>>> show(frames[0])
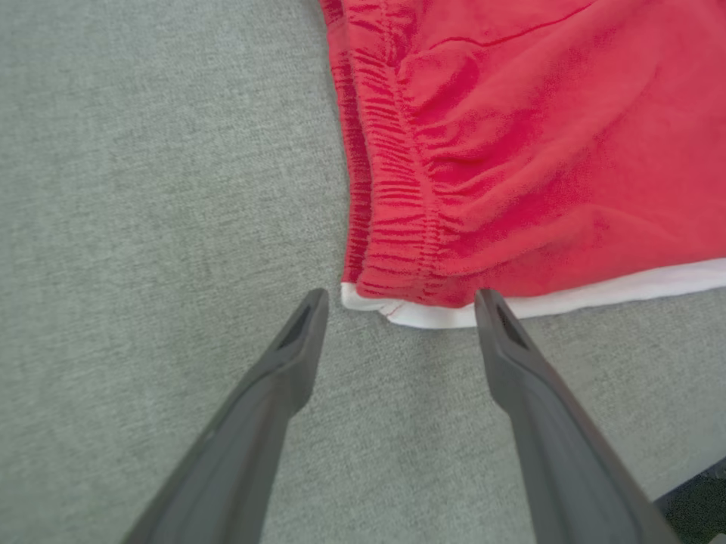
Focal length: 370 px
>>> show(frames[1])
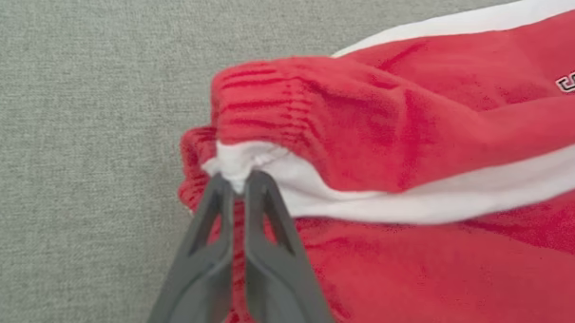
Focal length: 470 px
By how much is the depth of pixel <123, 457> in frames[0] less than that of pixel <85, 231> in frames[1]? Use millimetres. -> 36
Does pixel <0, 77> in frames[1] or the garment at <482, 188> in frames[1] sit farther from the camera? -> pixel <0, 77> in frames[1]
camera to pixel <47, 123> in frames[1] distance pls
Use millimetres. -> 161
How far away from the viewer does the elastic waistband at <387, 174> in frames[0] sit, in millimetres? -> 115
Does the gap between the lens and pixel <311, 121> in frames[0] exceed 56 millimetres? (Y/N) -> Y
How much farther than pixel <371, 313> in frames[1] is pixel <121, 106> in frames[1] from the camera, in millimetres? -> 57
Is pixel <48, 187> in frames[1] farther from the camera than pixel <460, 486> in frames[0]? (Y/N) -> Y
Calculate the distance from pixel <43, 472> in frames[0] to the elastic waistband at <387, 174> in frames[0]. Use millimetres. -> 128
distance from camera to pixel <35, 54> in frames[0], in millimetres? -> 139
